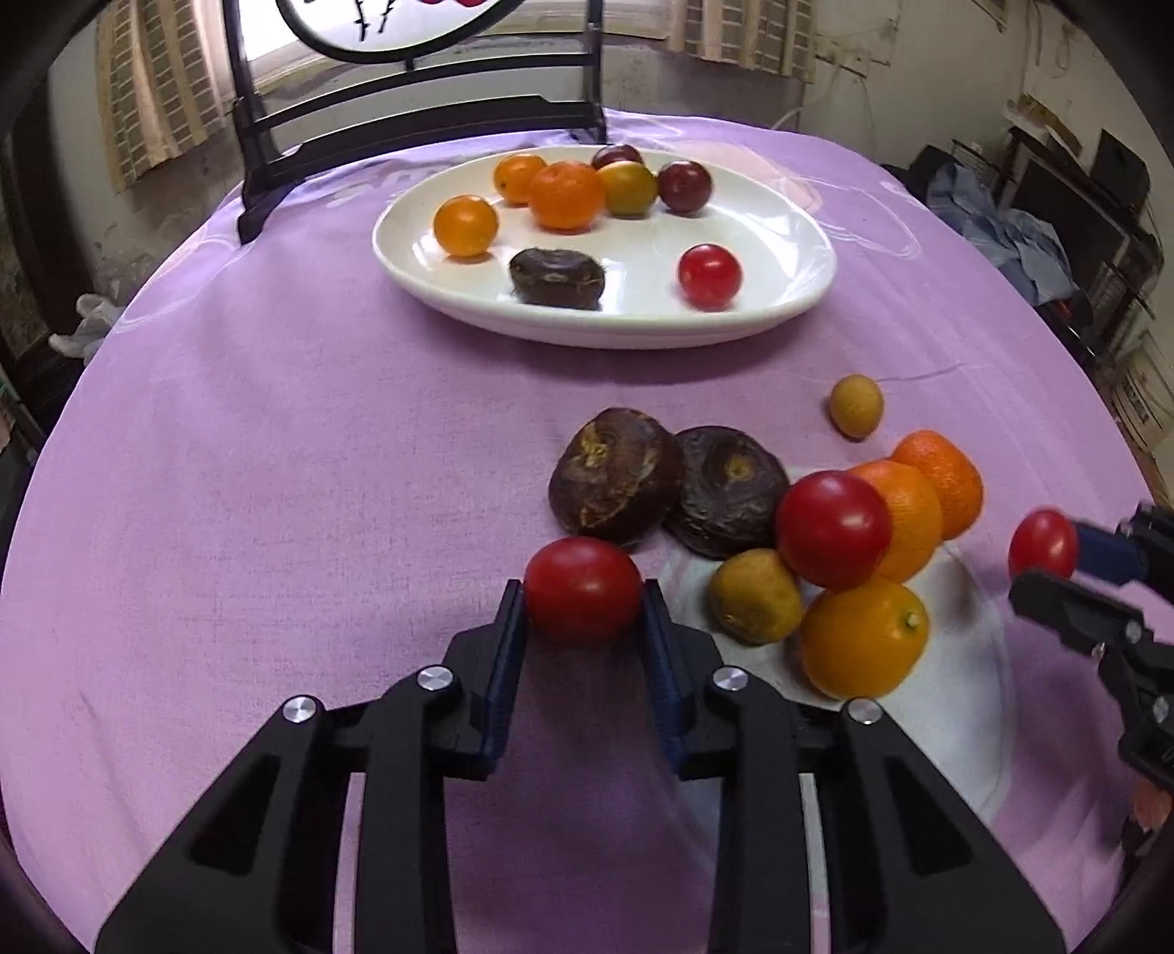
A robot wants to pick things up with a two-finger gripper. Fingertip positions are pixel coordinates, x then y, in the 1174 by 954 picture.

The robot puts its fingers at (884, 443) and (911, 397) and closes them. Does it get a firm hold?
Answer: No

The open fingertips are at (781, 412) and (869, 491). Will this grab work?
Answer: No

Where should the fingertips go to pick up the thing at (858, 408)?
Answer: [[809, 381], [892, 448]]

